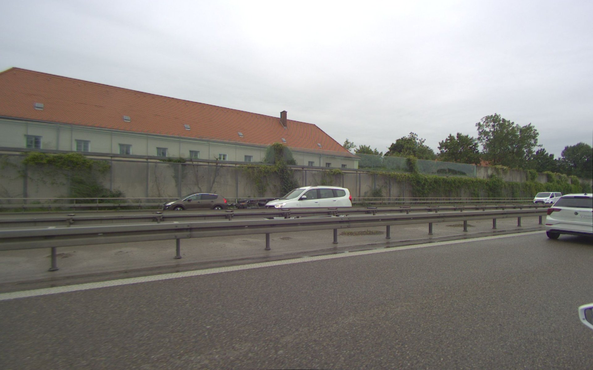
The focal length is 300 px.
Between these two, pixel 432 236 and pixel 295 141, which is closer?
pixel 432 236

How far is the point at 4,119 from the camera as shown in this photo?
23.3 meters

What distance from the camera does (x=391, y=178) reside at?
39.4m

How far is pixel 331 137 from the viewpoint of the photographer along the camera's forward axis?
48.3 metres

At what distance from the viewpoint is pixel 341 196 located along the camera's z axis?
1494cm

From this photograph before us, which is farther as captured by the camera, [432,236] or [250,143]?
[250,143]

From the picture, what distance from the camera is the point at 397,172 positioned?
128ft

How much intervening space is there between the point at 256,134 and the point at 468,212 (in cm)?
3088

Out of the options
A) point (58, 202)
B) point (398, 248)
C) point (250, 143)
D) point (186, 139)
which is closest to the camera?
point (398, 248)

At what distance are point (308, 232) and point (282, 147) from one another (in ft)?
74.6

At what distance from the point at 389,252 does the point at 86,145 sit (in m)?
29.0

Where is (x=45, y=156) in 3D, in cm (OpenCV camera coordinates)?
(-1760, -205, 2113)

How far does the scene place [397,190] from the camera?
1549 inches

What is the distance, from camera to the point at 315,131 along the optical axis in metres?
47.1

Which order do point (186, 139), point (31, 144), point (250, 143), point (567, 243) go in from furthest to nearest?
point (250, 143)
point (186, 139)
point (31, 144)
point (567, 243)

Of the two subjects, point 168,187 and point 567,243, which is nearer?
point 567,243

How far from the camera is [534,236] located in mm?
9335

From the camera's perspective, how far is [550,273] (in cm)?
538

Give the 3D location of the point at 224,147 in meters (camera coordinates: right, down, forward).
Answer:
(-8.32, -4.30, 34.04)

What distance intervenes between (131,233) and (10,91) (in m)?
30.1

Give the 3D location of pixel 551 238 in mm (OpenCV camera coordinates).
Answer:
(7675, 1487, 9242)

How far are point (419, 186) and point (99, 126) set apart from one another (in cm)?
3651

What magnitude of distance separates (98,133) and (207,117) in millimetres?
12096
